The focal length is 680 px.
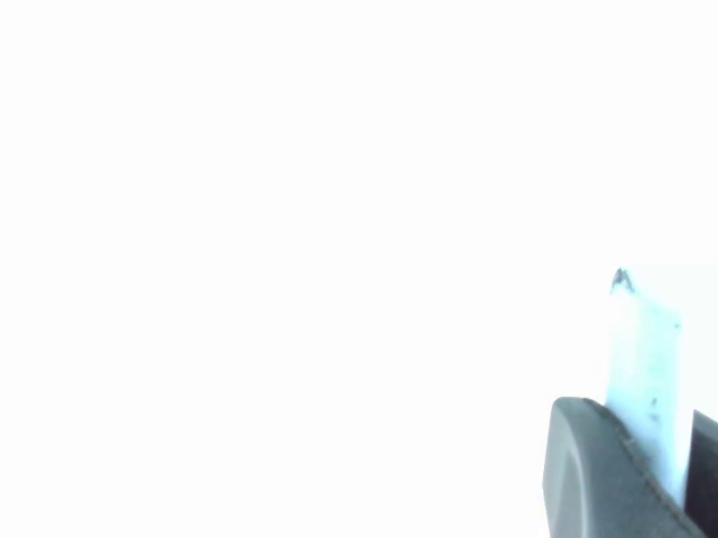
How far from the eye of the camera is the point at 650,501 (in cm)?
7.8

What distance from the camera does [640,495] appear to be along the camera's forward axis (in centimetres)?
8.0

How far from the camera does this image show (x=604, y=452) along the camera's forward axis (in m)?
0.090

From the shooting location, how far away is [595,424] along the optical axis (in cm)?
9.8

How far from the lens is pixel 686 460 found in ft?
0.316

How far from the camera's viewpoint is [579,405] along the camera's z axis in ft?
0.348

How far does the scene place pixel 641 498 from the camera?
0.079 metres
